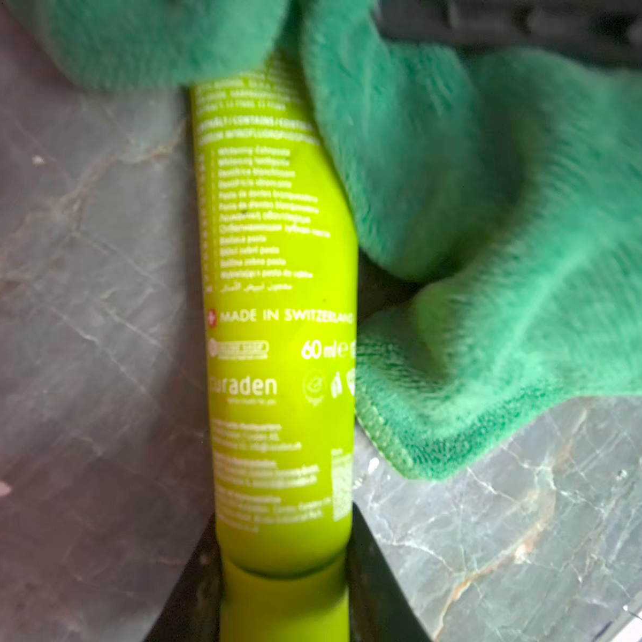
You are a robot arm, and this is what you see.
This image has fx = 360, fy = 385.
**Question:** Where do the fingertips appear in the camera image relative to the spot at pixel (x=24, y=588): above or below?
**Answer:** The fingertips appear above the spot at pixel (x=24, y=588) in the camera image.

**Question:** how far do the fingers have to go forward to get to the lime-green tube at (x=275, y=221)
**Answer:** 1.1 cm forward.

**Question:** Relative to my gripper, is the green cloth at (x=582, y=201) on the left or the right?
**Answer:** It's right for the green cloth at (x=582, y=201).

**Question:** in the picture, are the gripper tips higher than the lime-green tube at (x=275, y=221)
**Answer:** No.

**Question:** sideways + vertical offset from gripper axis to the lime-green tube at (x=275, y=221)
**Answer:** Shift 0.2 cm left and 7.1 cm up.

